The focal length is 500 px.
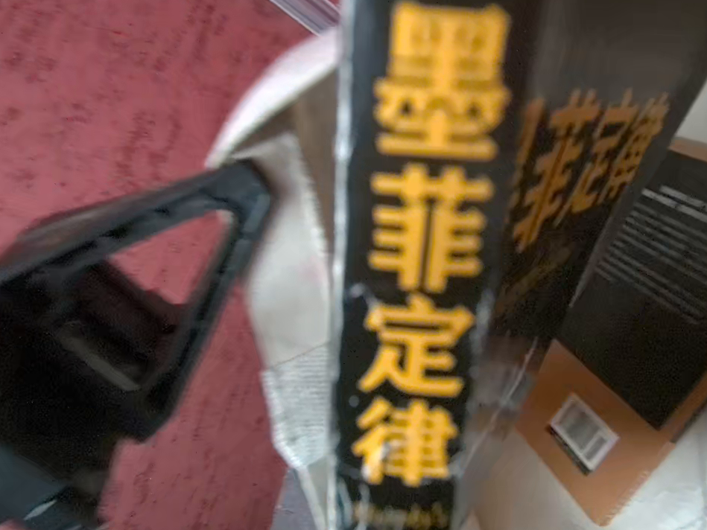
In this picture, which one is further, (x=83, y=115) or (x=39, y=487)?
(x=83, y=115)

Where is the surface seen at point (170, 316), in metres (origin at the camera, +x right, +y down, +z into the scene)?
(-0.062, 0.017, 0.169)

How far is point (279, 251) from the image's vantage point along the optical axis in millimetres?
165

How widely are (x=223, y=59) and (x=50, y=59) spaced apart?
0.684 ft

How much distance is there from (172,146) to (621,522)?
61.4 centimetres

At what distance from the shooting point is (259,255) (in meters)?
0.166

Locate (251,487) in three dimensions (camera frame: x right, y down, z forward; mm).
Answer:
(-137, 281, 660)

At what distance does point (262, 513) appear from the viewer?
0.666 metres

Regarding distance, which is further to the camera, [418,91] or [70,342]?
[70,342]

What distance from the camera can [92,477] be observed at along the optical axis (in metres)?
0.147

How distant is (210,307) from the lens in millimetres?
165

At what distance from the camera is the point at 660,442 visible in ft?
0.927

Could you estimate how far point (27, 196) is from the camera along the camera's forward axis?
1.872 ft

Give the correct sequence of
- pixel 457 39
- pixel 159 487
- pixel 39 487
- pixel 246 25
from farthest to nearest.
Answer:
pixel 246 25 > pixel 159 487 > pixel 39 487 > pixel 457 39

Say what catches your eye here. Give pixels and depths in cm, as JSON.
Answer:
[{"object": "brown-and-black book", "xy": [685, 324], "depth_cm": 28.7}]

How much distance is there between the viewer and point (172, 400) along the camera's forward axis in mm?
163

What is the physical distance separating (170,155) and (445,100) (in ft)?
2.219

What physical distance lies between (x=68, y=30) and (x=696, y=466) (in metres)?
0.723
